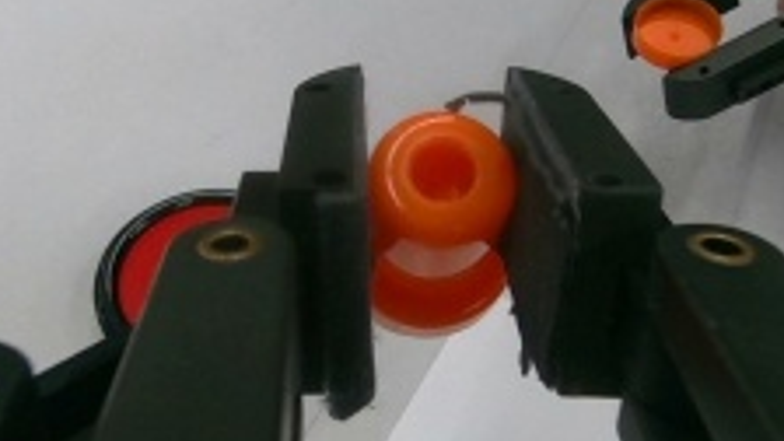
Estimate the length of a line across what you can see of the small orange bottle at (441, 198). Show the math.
True size ≈ 3.0 cm
Edge pixels: (441, 113), (441, 334)
Size in pixels = 334 − 113 = 221 px
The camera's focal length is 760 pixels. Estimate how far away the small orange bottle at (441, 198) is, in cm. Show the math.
Depth = focal length × true size / size in pixels = 760 × 3.0 / 221 = 10.3 cm
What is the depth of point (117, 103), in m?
0.281
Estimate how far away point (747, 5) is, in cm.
38.0
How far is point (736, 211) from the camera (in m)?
0.287
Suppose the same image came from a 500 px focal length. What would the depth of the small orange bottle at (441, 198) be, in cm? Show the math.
Depth = focal length × true size / size in pixels = 500 × 3.0 / 221 = 6.8 cm
